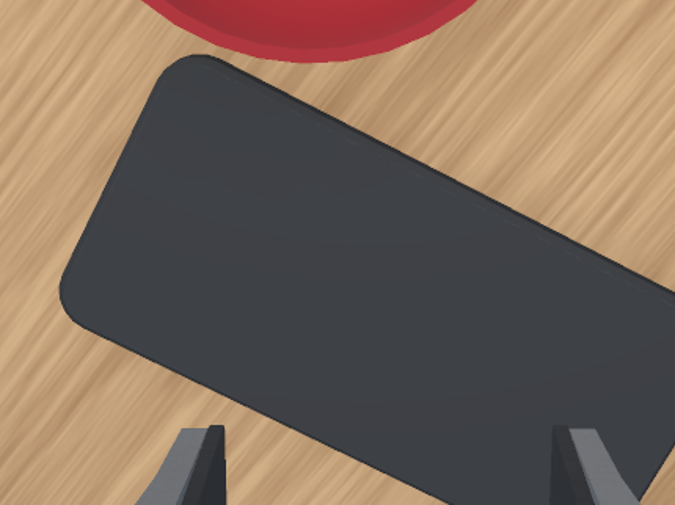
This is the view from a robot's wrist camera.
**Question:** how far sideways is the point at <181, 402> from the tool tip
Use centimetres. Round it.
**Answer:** left by 5

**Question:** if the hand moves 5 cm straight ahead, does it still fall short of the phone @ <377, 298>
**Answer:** Yes

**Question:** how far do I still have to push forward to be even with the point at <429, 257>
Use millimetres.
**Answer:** 98

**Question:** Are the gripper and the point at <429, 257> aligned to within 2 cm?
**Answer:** Yes

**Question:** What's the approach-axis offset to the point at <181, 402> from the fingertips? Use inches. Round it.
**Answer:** 4

